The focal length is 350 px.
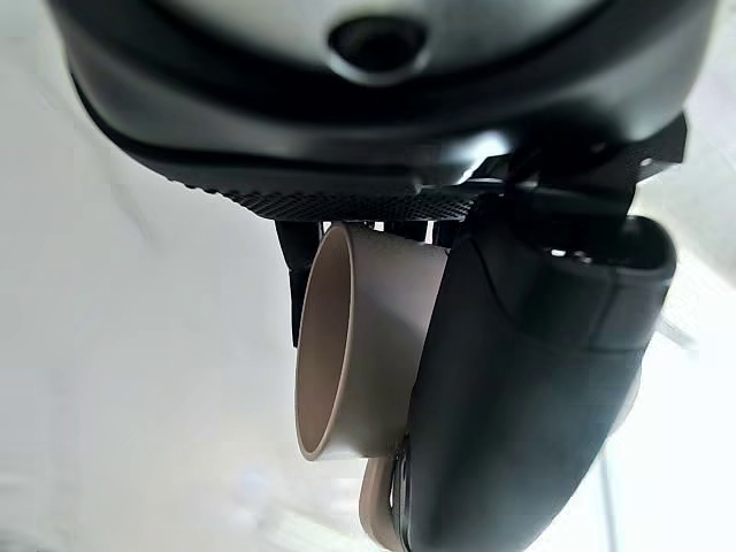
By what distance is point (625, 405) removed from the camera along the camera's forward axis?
0.246 ft

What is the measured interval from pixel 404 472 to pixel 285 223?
0.320 ft

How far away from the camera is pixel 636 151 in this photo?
0.054m

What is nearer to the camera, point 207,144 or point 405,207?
point 207,144

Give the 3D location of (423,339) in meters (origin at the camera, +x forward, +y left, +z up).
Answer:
(0.100, -0.011, -0.015)

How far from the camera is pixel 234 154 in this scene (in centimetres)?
5.7

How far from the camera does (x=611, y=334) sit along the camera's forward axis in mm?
61

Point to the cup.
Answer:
(357, 344)

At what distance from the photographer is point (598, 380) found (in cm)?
6.5

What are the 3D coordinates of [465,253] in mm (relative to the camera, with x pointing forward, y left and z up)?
(70, -16, 7)

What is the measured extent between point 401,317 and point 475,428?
0.036m

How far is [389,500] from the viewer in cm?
10.9

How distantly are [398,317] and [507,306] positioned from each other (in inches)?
1.62

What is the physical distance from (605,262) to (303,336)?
0.396 feet

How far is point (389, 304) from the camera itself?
0.099 meters

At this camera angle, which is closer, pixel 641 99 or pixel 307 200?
pixel 641 99

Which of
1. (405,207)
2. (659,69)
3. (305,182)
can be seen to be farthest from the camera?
(405,207)

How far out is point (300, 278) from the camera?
15.4 centimetres
